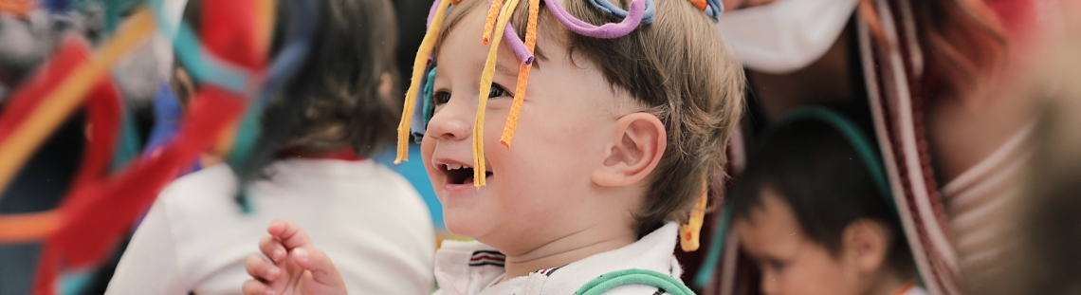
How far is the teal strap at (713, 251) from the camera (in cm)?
176.8
